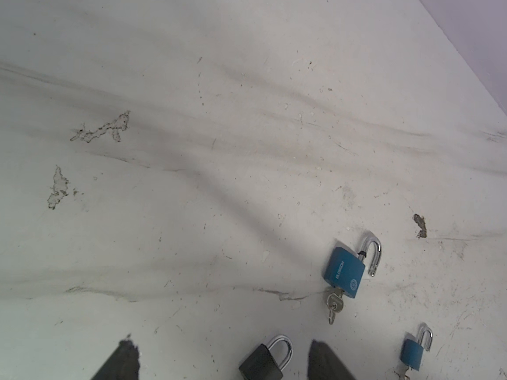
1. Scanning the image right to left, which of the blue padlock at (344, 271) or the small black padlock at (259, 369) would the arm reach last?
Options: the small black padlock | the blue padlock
the small black padlock
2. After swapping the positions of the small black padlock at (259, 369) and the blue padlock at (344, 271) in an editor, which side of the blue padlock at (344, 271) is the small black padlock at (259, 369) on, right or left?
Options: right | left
right
